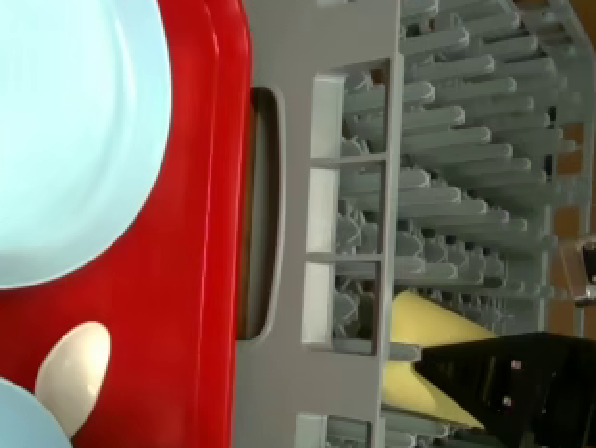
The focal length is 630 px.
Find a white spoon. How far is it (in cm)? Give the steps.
Position in the image: (68, 379)
Opposite edges: (42, 365), (101, 385)
Size in the image = sqrt((101 - 42)**2 + (385 - 365)**2) = 62 px
True size ~ 2.9 cm
Distance = focal length * true size / size in the image = 630 * 2.9 / 62 = 29.5 cm
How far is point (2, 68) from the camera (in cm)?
25.3
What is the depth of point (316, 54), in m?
0.341
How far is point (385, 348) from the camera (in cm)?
32.1
